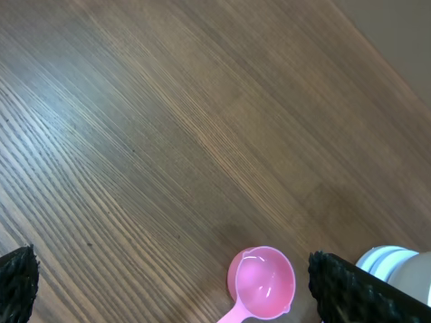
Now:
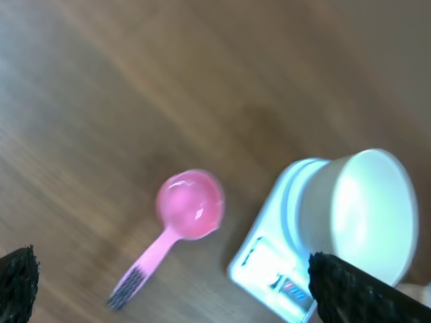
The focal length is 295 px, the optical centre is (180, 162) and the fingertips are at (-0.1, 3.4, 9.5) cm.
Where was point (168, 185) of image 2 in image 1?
[240, 258]
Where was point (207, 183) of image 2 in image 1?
[279, 262]
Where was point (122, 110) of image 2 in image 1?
[202, 182]
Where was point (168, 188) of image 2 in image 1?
[240, 261]
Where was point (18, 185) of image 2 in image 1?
[108, 241]
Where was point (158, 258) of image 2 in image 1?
out of view
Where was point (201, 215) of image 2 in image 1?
[270, 294]
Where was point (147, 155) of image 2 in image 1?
[220, 224]
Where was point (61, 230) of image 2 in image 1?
[138, 288]
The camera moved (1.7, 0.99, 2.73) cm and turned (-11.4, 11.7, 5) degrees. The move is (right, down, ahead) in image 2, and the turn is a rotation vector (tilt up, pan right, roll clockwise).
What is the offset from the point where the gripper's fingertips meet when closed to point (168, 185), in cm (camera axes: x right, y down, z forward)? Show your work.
In image 1: (240, 258)
Lens distortion: small
With the camera's turn undone = (240, 258) rotated by (11.4, -11.7, -5) degrees = (183, 192)
Shift in x = 183 - 168 = 15 px
Pixels from centre = 183 - 180 = 3 px
Depth = (focal length × move right - pixels from centre × move ahead) / shift = (295 × 1.7 - 3 × 2.73) / 15 = (501.5 - 8.19) / 15 = 493.31 / 15 = 32.9 cm
Right of the camera = (x - centre x) × depth / focal length = (168 - 180) × 32.9 / 295 = -1.3 cm
Down from the camera = (y - centre y) × depth / focal length = (185 - 162) × 32.9 / 295 = 2.6 cm
Offset = (right, down, depth) - fingertips = (-1.3, 2.6, 32.9) - (-0.1, 3.4, 9.5) = (-1.2, -0.8, 23.4) cm
If I closed now, would that point be between the fingertips? no
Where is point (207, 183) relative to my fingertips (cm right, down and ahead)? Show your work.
In image 1: (279, 262)
Lens distortion: small, but the parallax is too slight for a reliable depth
Estimated depth ≈ 33.3 cm
Right of the camera = (x - centre x) × depth / focal length = (207 - 180) × 33.3 / 295 = 3.0 cm
Down from the camera = (y - centre y) × depth / focal length = (183 - 162) × 33.3 / 295 = 2.4 cm
Offset = (right, down, depth) - fingertips = (3.0, 2.4, 33.3) - (-0.1, 3.4, 9.5) = (3.1, -1.0, 23.8) cm
If I closed now, would that point be between the fingertips? no
